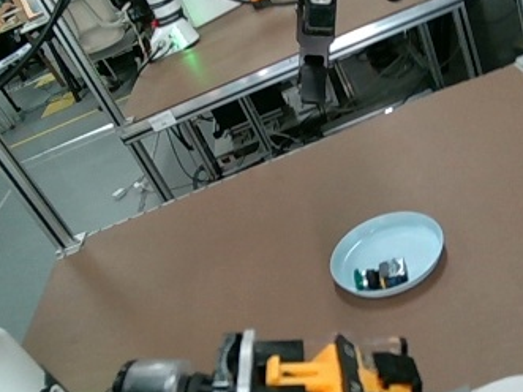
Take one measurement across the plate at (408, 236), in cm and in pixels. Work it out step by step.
True size ~ 18.0 cm
Opposite edges: (333, 273), (442, 237)
Size in the image = sqrt((442 - 333)**2 + (273 - 237)**2) = 115 px
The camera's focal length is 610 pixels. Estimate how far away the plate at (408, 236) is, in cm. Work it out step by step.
Distance from the camera = focal length * true size / size in the image = 610 * 18.0 / 115 = 95.5 cm
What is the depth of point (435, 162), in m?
1.153
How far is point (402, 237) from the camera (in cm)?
98.9
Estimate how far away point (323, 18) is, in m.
0.578
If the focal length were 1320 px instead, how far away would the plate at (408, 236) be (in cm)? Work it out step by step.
Distance from the camera = focal length * true size / size in the image = 1320 * 18.0 / 115 = 206.6 cm
